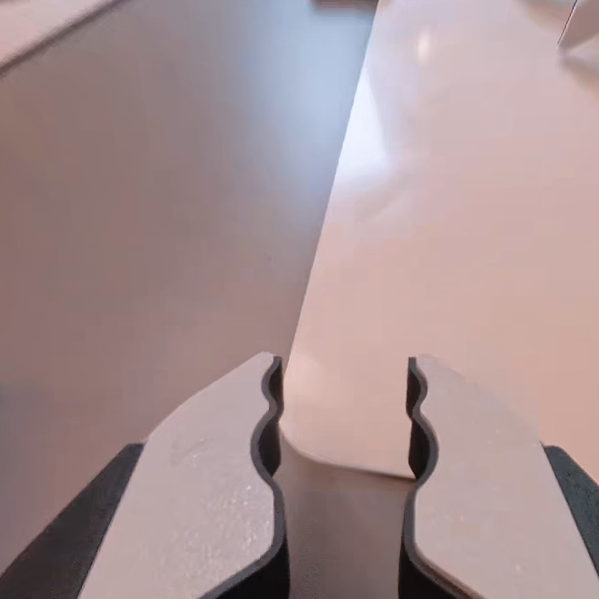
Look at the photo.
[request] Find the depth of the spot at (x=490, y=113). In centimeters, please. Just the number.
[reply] 26.8
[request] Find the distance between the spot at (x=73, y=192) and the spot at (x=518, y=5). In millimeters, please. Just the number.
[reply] 284
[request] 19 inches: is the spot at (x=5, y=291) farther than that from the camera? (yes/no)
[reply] No
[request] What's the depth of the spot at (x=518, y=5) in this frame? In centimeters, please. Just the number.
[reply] 32.5
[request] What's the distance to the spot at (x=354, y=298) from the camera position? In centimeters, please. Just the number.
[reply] 20.7
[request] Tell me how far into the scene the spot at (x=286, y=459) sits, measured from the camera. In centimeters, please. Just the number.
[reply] 16.7
